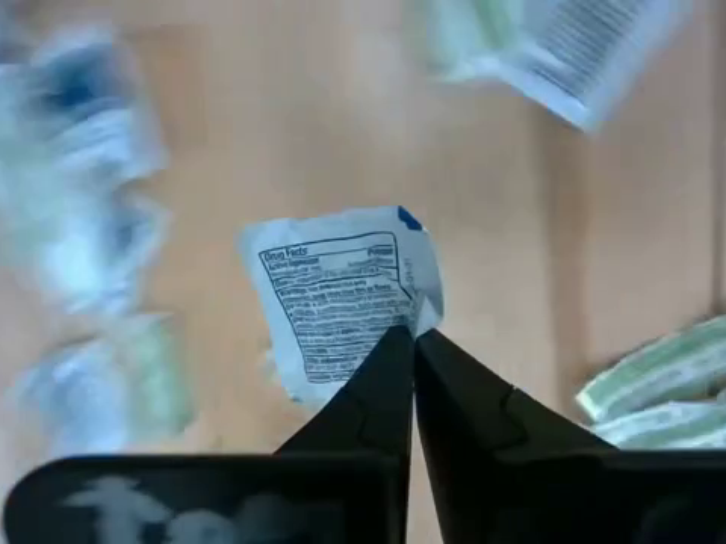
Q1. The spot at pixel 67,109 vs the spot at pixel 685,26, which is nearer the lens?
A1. spot at pixel 685,26

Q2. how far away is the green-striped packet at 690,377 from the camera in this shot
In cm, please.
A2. 14.5

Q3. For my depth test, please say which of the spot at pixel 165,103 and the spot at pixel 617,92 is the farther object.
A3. spot at pixel 165,103

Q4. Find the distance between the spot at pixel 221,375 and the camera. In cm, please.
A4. 18.5

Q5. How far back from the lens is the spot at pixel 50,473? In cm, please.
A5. 3.5

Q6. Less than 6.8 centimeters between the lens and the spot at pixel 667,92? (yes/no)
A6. No.

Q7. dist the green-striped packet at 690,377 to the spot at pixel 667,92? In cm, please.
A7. 8.3

